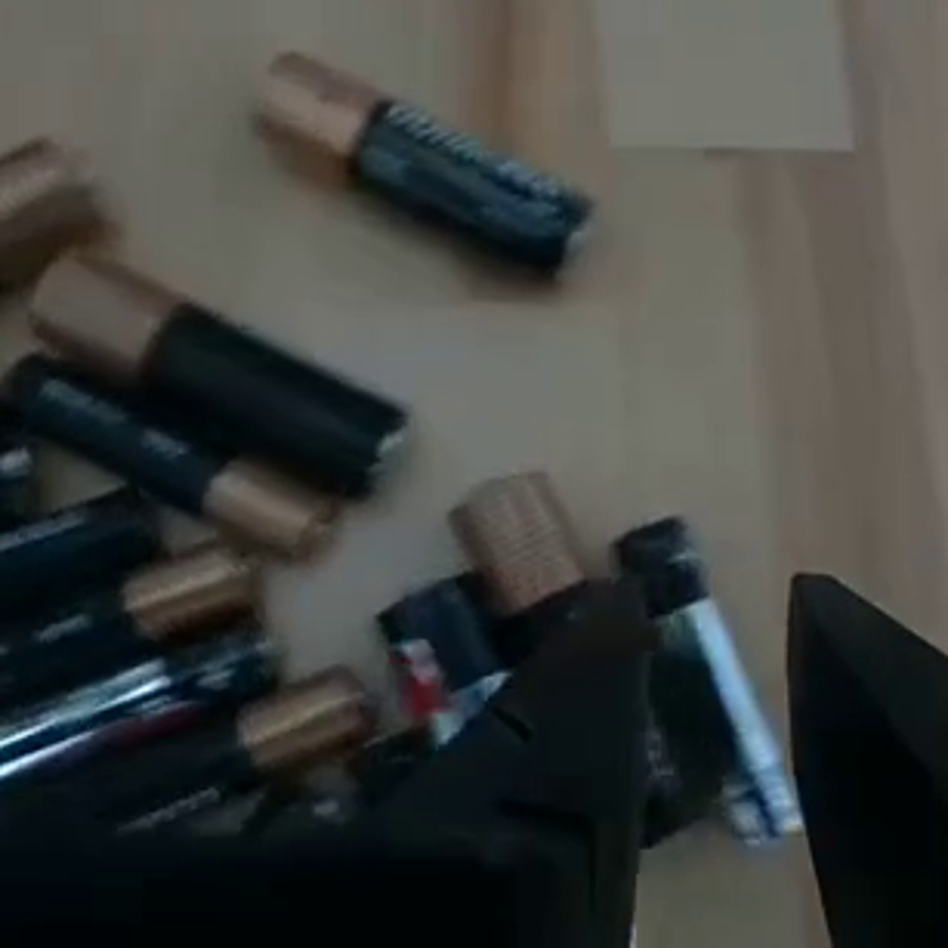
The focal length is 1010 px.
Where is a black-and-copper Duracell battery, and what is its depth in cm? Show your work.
Pixel: (356, 131)
Opposite edges: (261, 84), (578, 243)
Span in pixels = √((578 - 261)² + (243 - 84)²) = 355 px
Actual span ≈ 4.9 cm
Distance = focal length × actual span / span in pixels = 1010 × 4.9 / 355 = 13.9 cm
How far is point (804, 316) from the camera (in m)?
0.154
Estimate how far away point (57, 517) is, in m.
0.123
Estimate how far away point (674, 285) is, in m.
0.152
